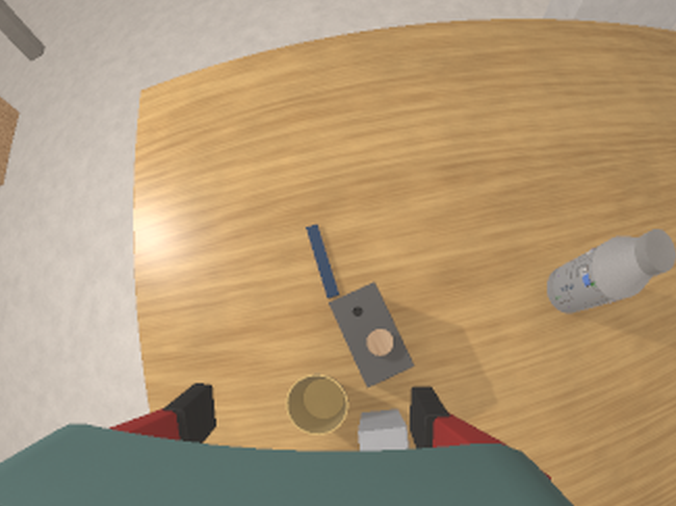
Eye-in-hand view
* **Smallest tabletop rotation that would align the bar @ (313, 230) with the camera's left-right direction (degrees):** 73 degrees
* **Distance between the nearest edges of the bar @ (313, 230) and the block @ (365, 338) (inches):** 0.5 inches
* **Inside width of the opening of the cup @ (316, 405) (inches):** 1.8 inches
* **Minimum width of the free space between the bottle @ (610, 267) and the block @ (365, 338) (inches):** 6.0 inches
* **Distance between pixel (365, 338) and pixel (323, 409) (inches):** 3.7 inches
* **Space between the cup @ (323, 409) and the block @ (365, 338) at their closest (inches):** 0.7 inches
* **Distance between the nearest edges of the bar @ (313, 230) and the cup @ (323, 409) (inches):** 2.8 inches
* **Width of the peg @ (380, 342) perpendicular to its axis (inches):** 0.8 inches
